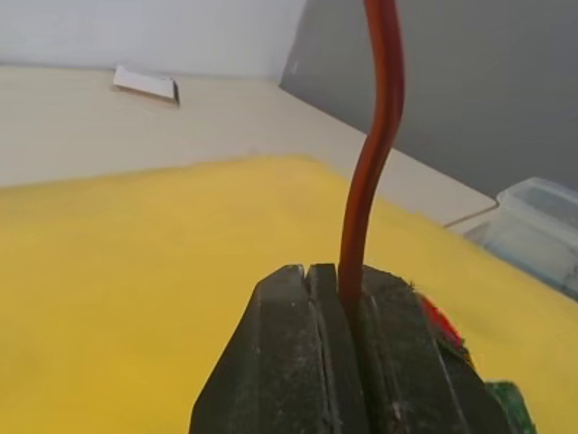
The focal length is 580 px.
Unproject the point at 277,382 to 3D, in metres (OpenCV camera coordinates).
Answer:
(-0.001, 0.018, 0.061)

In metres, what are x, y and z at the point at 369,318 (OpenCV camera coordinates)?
(0.010, 0.012, 0.070)

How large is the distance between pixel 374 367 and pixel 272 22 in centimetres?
81.6

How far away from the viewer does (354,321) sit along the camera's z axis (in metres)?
0.073

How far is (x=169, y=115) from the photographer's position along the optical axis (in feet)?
1.822

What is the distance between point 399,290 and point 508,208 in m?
0.429

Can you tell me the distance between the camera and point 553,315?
390 millimetres

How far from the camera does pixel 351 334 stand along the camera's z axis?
70 millimetres

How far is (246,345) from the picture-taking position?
68mm

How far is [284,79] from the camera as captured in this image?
2.949ft

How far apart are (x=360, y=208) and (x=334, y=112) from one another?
2.648 ft

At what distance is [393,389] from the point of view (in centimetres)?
6.0

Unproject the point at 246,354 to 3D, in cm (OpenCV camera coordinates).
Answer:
(-0.5, 1.6, 6.6)

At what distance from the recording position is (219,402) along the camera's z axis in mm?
63

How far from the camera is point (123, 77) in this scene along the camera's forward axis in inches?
24.04
